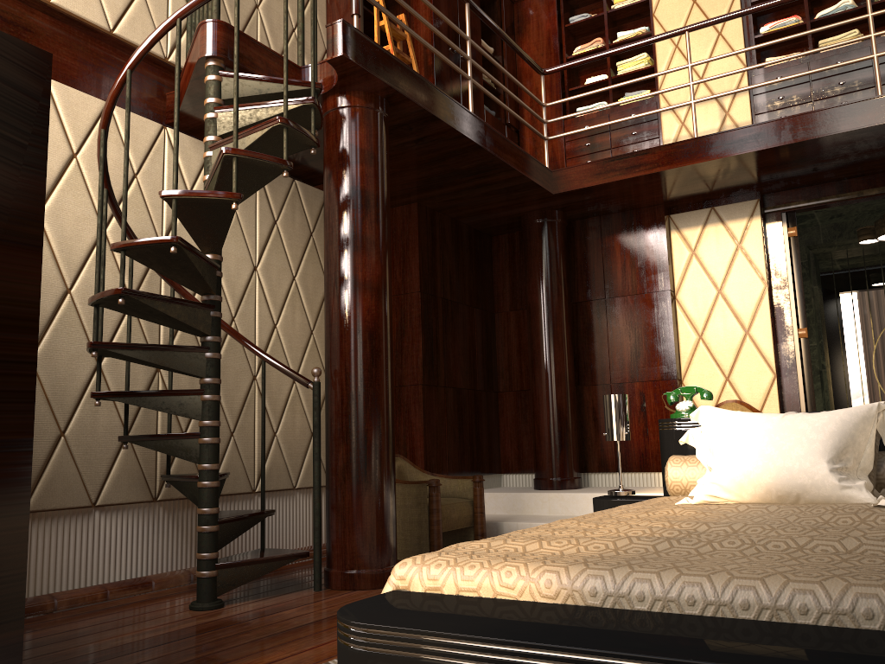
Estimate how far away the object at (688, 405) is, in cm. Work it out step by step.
Endpoints: (666, 408), (710, 391)
Physical size ≈ 19.4 cm
Size in the image = √((710 − 666)² + (408 − 391)²) = 47 px
Focal length ≈ 770 px
Depth = focal length × physical size / size in the image = 770 × 19.4 / 47 = 317.8 cm
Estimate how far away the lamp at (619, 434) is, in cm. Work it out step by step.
Endpoints: (616, 394), (621, 496)
Physical size ≈ 40.0 cm
Size in the image = √((621 − 616)² + (496 − 394)²) = 102 px
Depth = focal length × physical size / size in the image = 770 × 40.0 / 102 = 302.0 cm
